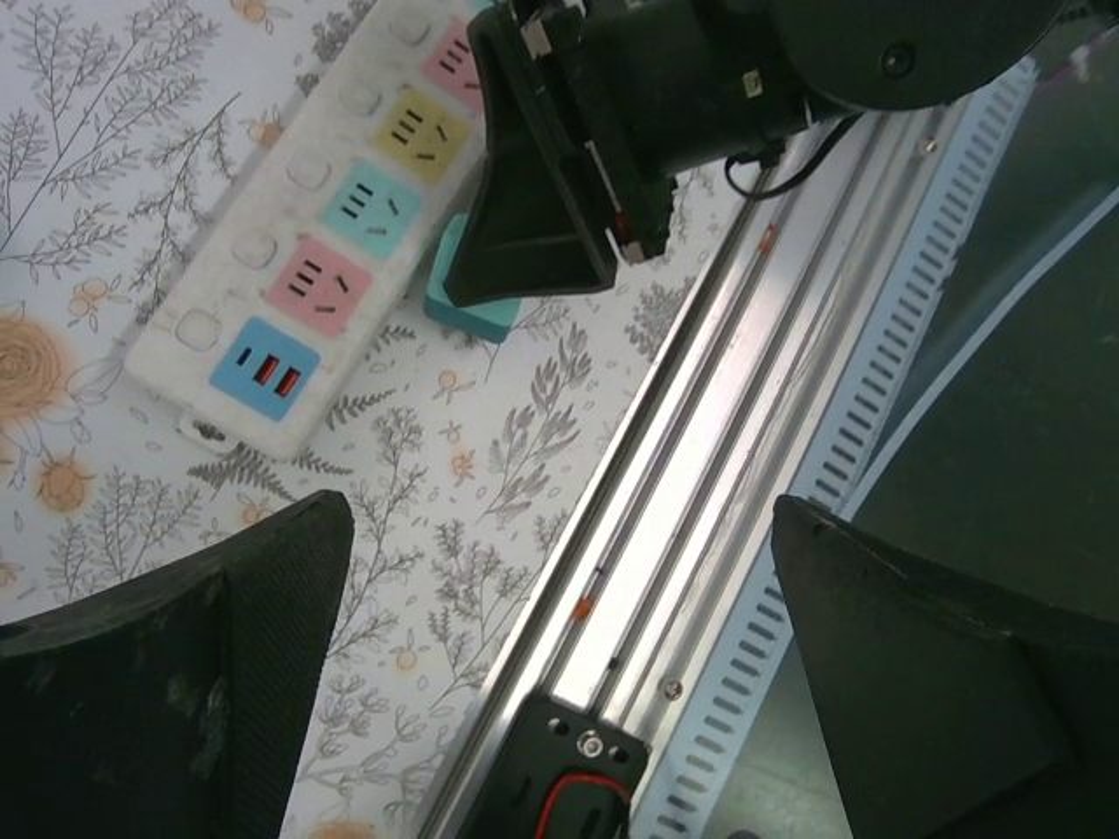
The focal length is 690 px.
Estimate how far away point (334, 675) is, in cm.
31.9
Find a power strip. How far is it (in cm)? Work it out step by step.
Pixel: (254, 341)
Endpoints: (259, 166), (414, 270)
Size in the image = √((414 − 259)² + (270 − 166)²) = 187 px
Actual size ≈ 7.8 cm
Distance from the camera = focal length × actual size ÷ size in the image = 690 × 7.8 ÷ 187 = 28.8 cm
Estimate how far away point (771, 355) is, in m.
0.383
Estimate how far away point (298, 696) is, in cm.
12.0
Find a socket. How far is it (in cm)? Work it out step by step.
Pixel: (320, 287)
Endpoints: (286, 267), (354, 310)
Size in the image = √((354 − 286)² + (310 − 267)²) = 80 px
Actual size ≈ 3.4 cm
Distance from the camera = focal length × actual size ÷ size in the image = 690 × 3.4 ÷ 80 = 29.3 cm
